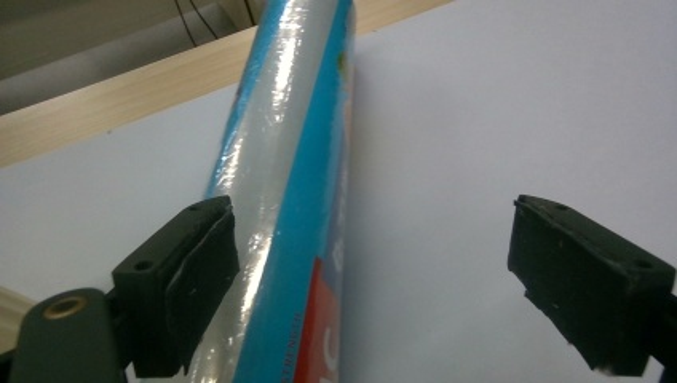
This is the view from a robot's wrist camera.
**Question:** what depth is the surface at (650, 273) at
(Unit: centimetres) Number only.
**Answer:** 6.1

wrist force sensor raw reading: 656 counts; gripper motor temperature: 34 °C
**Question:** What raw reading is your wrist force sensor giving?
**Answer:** My wrist force sensor is giving a raw reading of 656 counts.

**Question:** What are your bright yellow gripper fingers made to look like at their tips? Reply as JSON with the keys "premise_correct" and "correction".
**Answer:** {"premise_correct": false, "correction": "The gripper fingers are black or very dark, not bright yellow."}

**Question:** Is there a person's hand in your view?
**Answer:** No, there isn't.

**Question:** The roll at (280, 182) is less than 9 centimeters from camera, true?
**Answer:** no

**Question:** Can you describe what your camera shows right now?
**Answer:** A long, shiny package in blue, silver and red lies on a pale surface between two dark gripper fingers.

